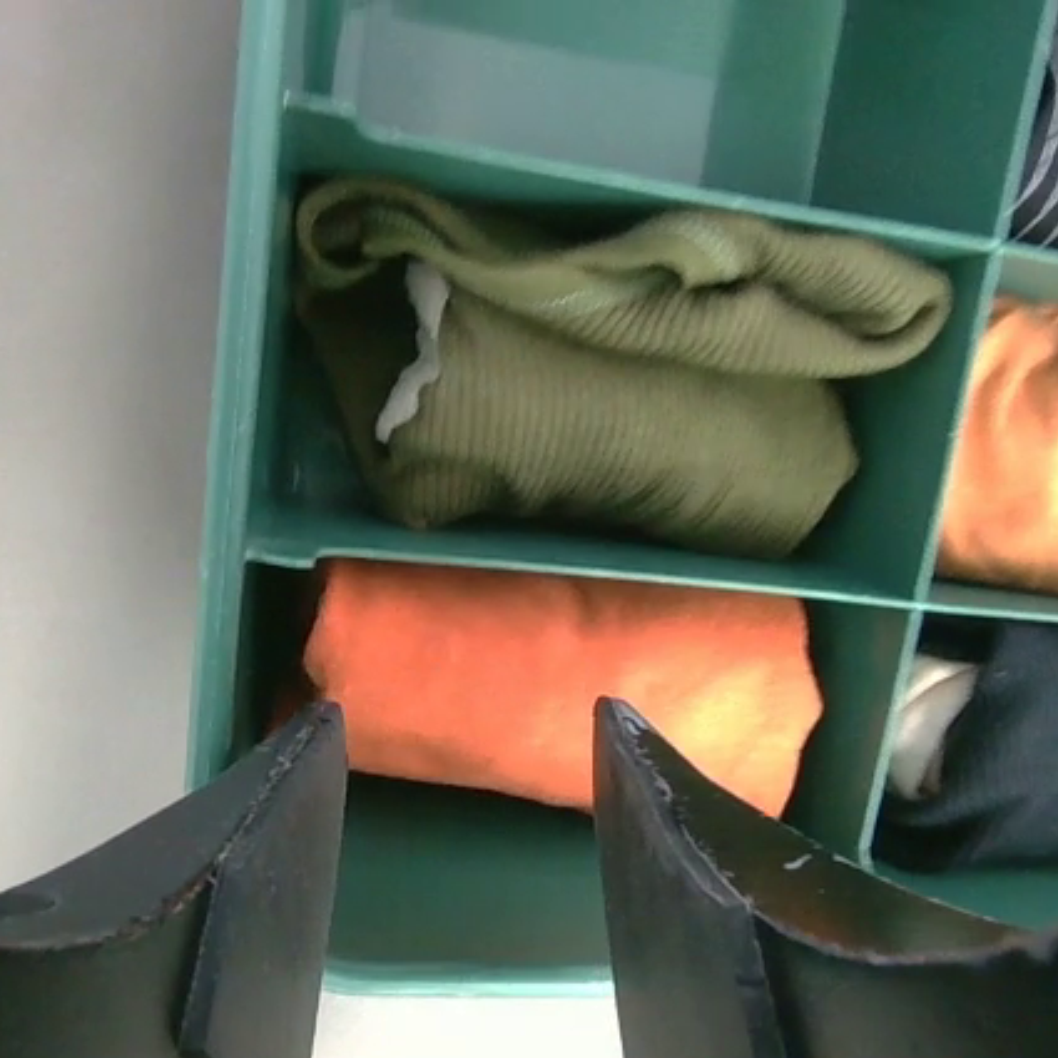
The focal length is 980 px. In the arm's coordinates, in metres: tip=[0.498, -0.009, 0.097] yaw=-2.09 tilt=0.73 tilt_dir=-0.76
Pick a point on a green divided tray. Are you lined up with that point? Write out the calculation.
Green divided tray: pixel (875, 118)
Spot straight below the gripper: (453, 706)
Gap right in the picture ≈ 0.091 m
Gap up in the picture ≈ 0.104 m
Picture right, in the arm's axes = (cos(yaw), sin(yaw)) = (cos(-2.09), sin(-2.09)) = (-0.496, -0.868)
Picture up, in the arm's axes = (-sin(yaw), cos(yaw)) = (0.868, -0.496)
Move = gap right · picture right + gap up · picture up = 0.091 · (-0.496, -0.868) + 0.104 · (0.868, -0.496) = (0.045, -0.131) m
New position = tip + move = (0.498, -0.009) + (0.045, -0.131) = (0.543, -0.140) m
Distance to move = √(0.045² + (-0.131)²) = 0.139 m
Lined up (within 0.02 m)? 0.139 ≥ 0.02, so no
